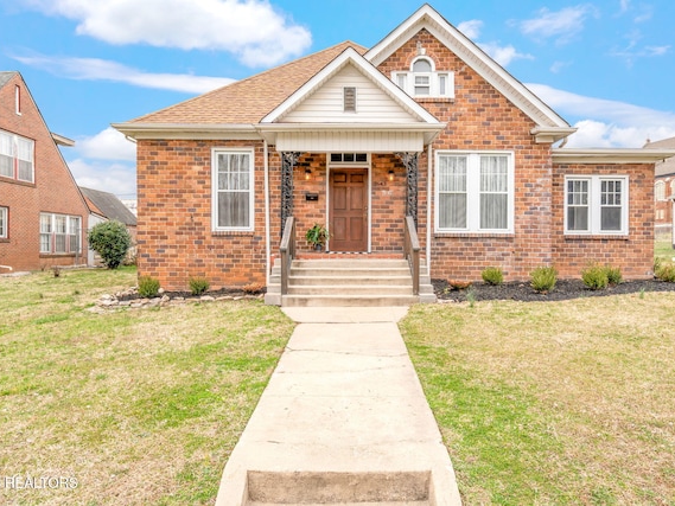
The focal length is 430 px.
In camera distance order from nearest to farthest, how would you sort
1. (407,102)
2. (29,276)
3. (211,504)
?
(211,504) → (407,102) → (29,276)

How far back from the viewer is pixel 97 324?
305 inches

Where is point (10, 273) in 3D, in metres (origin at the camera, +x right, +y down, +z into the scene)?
(-14.19, 0.87, 19.16)

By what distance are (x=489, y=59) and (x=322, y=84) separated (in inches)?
176

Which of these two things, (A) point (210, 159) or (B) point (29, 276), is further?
(B) point (29, 276)

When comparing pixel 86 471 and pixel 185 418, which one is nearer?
pixel 86 471

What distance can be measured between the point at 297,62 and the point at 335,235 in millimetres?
6812

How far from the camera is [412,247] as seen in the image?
9207 mm

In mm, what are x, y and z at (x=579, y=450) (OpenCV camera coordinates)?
(1874, 1533, 3291)

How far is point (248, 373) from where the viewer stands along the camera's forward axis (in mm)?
5009

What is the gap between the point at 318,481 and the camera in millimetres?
3011

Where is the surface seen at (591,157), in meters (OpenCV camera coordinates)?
(7.12, -2.70, 11.91)

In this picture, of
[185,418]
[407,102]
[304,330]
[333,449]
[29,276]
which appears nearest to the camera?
[333,449]

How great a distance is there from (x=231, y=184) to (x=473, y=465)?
965 centimetres

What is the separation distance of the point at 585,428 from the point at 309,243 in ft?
28.2

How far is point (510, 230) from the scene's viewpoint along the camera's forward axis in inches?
451

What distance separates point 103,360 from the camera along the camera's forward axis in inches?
223

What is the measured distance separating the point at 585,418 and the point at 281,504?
2730 millimetres

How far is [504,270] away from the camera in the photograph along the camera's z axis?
11483 mm

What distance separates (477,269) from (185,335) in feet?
25.6

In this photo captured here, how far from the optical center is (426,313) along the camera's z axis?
7.99 metres

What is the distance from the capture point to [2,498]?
115 inches

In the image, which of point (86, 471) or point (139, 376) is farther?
point (139, 376)
